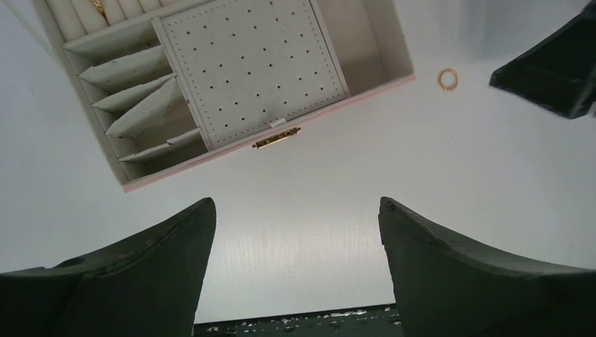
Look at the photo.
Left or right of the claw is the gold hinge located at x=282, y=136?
Left.
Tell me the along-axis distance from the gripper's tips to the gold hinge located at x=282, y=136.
8.1 cm.
